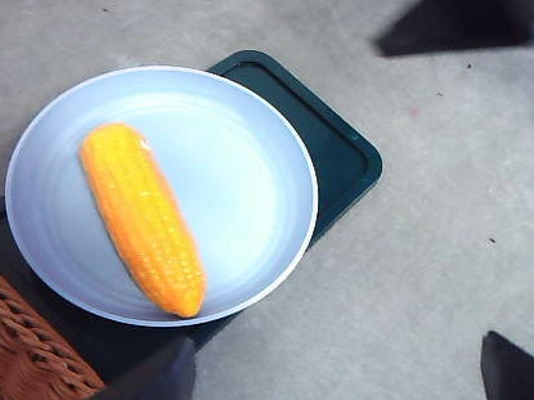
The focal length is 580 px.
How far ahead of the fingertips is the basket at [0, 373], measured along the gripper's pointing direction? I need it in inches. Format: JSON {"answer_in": 6.7}
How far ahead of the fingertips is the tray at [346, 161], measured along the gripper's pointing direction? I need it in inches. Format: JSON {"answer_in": 14.3}
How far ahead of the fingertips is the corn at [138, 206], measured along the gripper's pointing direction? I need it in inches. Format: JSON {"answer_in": 9.8}
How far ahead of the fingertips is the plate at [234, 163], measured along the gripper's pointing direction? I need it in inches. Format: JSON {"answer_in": 13.2}
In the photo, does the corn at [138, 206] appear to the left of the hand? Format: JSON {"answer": true}
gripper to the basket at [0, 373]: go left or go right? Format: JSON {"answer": "left"}
